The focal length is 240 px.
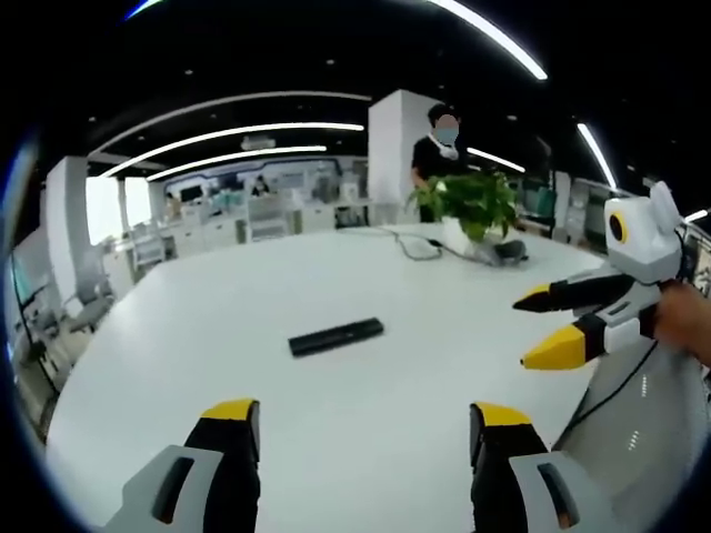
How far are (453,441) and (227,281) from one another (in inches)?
24.56

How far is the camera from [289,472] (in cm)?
15.6

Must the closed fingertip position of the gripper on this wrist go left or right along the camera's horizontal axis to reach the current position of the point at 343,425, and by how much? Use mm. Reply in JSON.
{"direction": "left", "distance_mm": 23}

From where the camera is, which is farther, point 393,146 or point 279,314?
point 393,146

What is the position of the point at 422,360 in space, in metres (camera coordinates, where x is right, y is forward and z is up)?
(0.075, 0.307, -0.102)

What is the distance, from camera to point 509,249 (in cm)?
67.2

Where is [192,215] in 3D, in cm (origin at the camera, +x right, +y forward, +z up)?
(-198.9, 203.9, 79.9)

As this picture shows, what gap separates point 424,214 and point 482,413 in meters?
1.597

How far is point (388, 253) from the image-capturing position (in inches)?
30.00

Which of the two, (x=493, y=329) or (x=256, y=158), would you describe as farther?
(x=256, y=158)

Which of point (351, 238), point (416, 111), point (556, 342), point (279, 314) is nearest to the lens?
point (556, 342)

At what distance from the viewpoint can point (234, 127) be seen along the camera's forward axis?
3.074 m

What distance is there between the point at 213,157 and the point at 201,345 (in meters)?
4.997

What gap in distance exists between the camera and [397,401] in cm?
24.3

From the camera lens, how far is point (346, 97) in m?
3.034

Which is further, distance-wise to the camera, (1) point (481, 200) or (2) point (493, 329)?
(1) point (481, 200)

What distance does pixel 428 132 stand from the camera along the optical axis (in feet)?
8.596

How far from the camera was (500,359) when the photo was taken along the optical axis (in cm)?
29.4

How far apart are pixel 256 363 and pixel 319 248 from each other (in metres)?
0.593

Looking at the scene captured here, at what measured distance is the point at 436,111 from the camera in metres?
1.333

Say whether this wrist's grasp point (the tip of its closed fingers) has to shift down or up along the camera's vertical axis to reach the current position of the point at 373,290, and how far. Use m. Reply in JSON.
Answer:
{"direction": "up", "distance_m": 0.042}

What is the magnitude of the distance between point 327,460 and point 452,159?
5.750 ft

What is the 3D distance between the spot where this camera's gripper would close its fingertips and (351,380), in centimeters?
16.5

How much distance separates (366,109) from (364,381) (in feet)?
16.438

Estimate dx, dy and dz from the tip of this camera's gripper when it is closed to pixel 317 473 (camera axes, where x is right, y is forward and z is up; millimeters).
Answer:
(-43, 35, -118)

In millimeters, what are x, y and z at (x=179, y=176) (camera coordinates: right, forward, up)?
(-3882, 3268, 2272)

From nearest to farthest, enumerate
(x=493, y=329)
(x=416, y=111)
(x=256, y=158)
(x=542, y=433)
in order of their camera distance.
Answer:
(x=542, y=433), (x=493, y=329), (x=416, y=111), (x=256, y=158)
